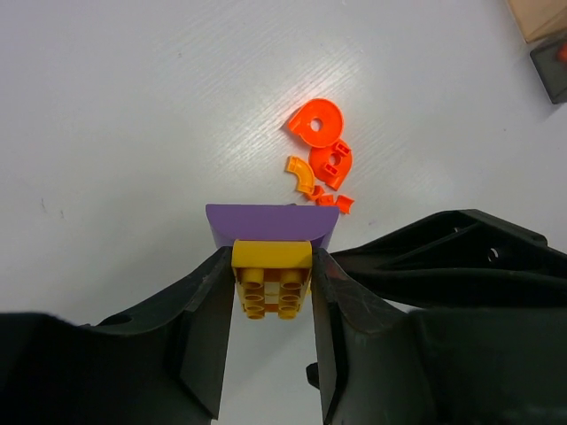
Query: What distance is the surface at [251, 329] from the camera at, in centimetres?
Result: 35.9 centimetres
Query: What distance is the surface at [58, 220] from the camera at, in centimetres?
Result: 30.3 centimetres
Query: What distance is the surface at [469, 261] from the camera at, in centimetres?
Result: 15.1 centimetres
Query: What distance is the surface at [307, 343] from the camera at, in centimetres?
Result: 37.7 centimetres
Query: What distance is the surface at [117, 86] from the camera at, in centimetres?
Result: 30.2 centimetres
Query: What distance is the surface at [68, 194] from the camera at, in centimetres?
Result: 30.3 centimetres
